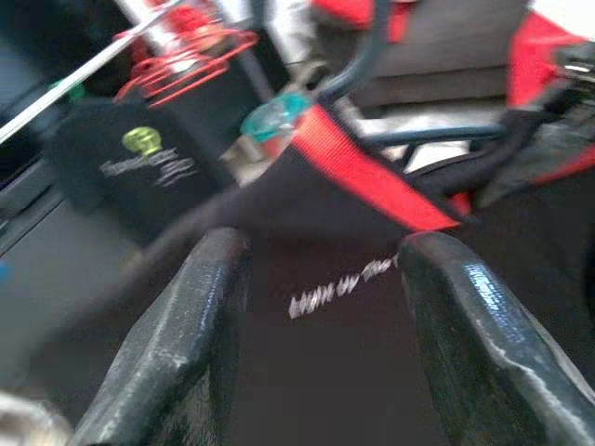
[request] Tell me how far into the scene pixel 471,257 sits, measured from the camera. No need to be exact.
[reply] 3 inches
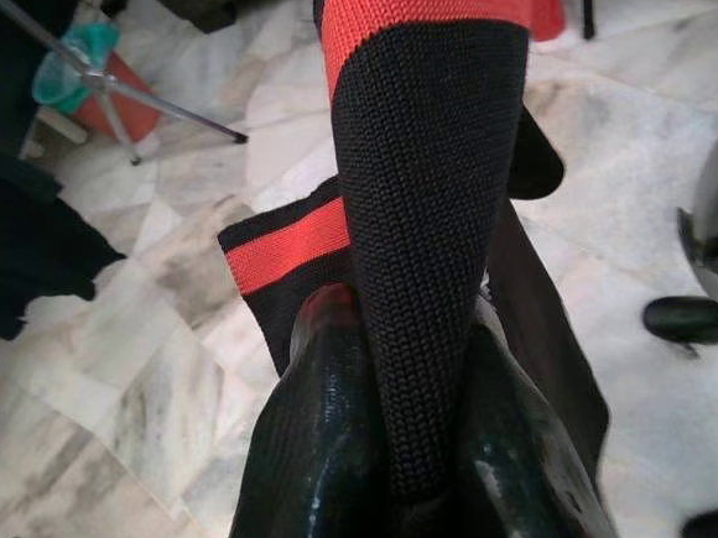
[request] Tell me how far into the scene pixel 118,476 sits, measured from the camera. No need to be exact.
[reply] 42 inches
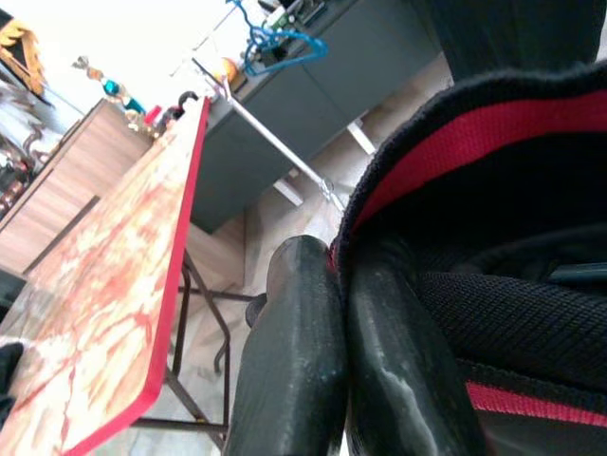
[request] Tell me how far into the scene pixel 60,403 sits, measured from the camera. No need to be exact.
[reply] 19 inches
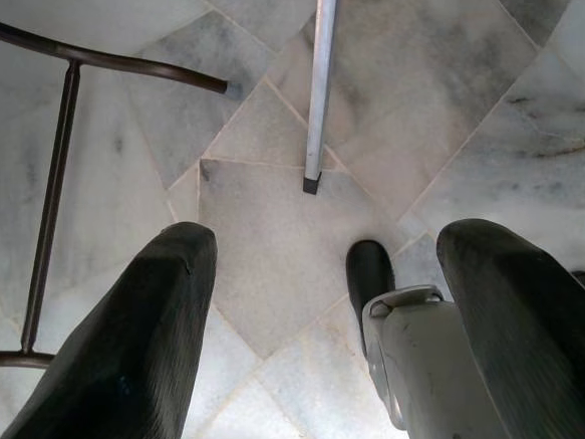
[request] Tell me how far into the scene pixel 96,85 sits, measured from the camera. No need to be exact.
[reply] 26 inches
